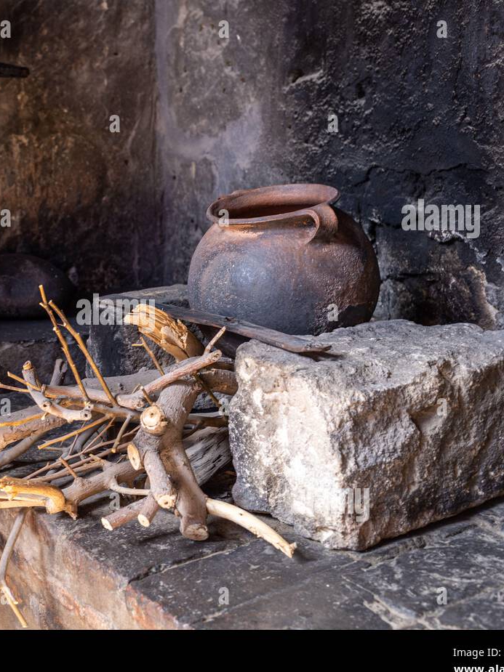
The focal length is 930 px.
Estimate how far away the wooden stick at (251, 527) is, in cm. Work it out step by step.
Endpoints: (206, 499), (295, 549)
True span: about 23.4 cm
Span in the image = sqrt((295 - 206)^2 + (549 - 499)^2) = 102 px
Distance = focal length * true span / span in the image = 930 * 23.4 / 102 = 213.4 cm
